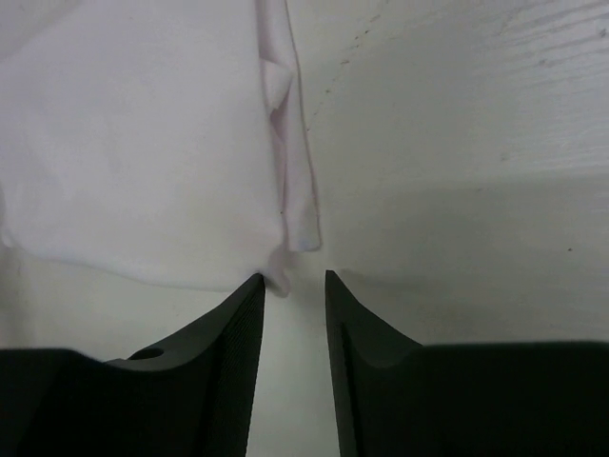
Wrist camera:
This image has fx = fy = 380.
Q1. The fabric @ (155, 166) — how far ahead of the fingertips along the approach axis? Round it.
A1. 9cm.

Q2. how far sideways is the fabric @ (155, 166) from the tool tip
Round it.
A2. Left 8cm.

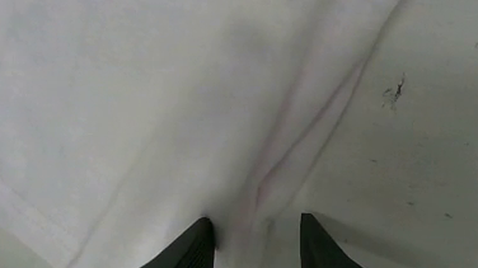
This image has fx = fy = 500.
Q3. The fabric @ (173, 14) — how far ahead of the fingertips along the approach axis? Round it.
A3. 6cm.

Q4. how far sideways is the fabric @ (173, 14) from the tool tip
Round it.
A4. Left 3cm.

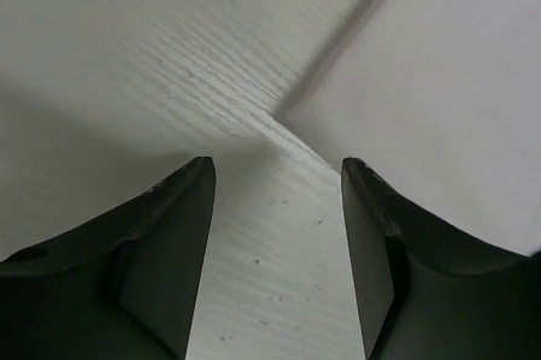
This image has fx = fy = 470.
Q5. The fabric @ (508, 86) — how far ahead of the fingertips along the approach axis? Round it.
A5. 7cm.

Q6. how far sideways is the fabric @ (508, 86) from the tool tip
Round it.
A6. Right 11cm.

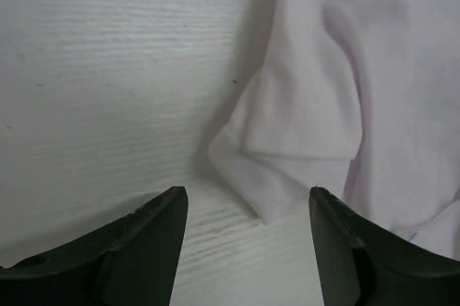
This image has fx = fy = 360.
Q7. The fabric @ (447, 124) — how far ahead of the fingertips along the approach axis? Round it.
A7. 11cm.

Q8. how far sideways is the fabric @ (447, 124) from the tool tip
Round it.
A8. Right 15cm.

